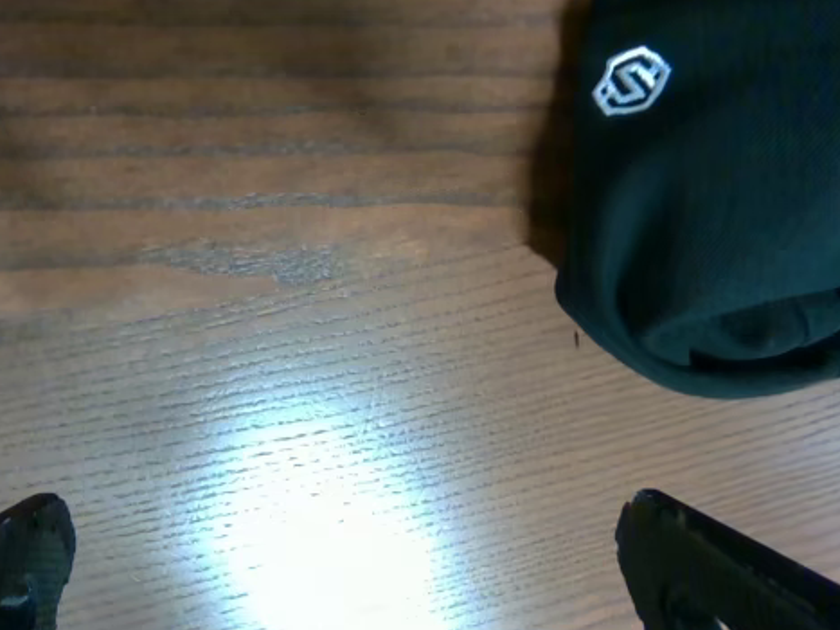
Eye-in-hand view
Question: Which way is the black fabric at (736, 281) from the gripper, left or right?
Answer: Right.

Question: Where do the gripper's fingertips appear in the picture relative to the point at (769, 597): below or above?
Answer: Above.

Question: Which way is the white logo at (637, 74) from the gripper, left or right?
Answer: Right.

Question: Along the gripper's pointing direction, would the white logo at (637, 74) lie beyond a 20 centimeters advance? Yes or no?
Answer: No.

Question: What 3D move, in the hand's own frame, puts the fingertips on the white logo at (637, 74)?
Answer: 7.9 centimeters right, 6.2 centimeters up, 9.8 centimeters forward.

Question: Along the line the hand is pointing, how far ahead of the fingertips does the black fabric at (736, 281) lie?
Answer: 6.6 centimeters.

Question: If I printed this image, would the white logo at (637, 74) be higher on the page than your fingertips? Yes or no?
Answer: Yes.

